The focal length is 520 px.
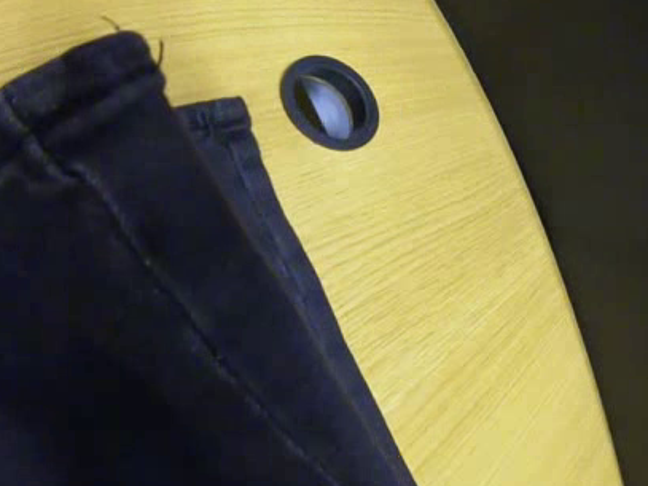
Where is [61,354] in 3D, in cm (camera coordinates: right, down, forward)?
(-8.8, 3.6, 14.9)

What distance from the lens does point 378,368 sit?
0.813 feet

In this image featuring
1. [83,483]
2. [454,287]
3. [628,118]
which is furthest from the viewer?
[454,287]

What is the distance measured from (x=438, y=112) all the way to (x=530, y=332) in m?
0.185

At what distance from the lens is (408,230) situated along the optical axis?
0.286 metres

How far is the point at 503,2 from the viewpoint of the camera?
27.1 cm

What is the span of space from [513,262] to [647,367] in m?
0.128

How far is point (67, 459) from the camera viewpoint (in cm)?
14.3

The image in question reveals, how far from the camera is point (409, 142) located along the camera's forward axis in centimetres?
30.3

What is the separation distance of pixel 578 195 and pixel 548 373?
0.151 meters

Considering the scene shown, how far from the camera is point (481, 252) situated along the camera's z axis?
0.319 metres

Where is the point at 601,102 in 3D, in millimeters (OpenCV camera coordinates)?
(149, -99, 250)

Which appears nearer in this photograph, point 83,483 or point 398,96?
point 83,483

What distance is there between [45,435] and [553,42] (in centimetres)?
32.3

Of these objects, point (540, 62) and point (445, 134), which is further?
point (445, 134)

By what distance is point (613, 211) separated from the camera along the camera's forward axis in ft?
0.893

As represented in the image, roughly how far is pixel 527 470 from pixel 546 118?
26.7 centimetres

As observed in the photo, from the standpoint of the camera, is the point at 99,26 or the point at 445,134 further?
the point at 445,134

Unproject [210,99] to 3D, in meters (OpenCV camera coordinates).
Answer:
(-0.055, -0.078, 0.231)

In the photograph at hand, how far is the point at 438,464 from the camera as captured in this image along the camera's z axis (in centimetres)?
25.3

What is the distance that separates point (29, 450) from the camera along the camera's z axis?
138 mm

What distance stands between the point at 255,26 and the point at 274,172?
10.2 centimetres

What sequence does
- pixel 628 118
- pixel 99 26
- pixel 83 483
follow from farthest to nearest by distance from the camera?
pixel 628 118, pixel 99 26, pixel 83 483
